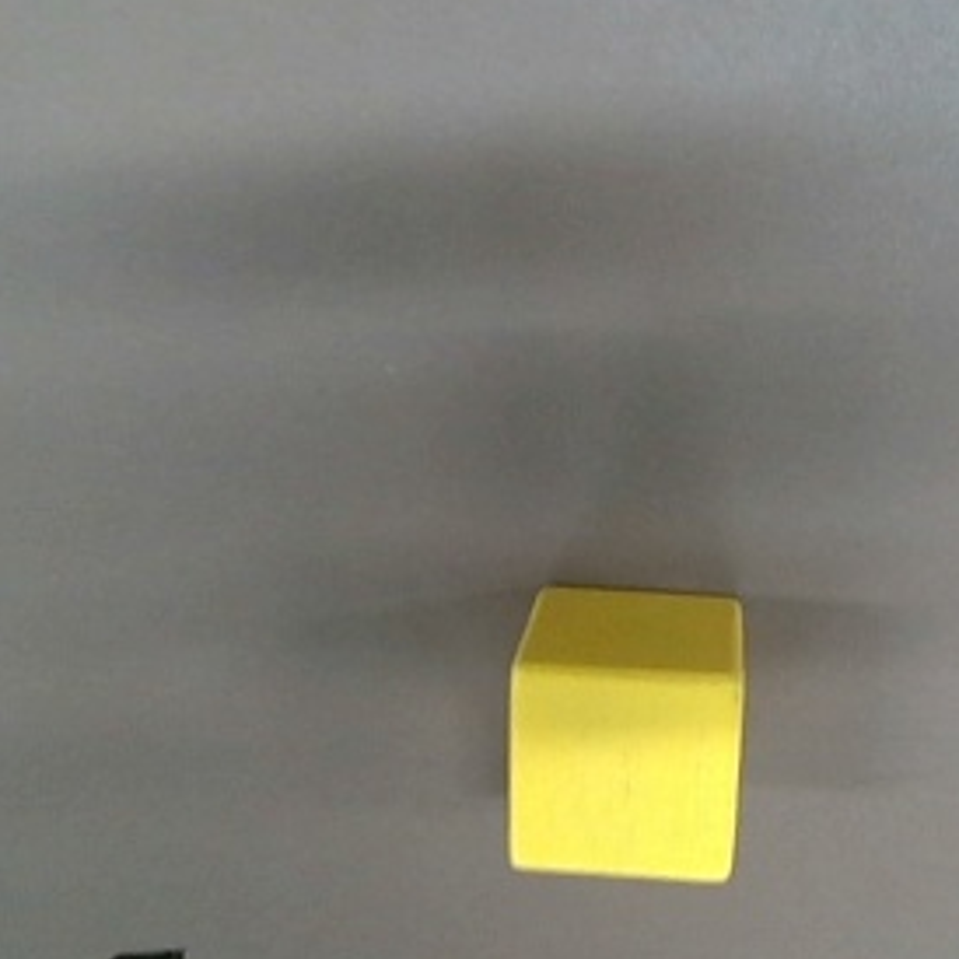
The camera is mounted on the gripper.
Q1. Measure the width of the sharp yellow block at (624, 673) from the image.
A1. 0.048 m

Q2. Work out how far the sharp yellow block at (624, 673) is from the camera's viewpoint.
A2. 0.286 m

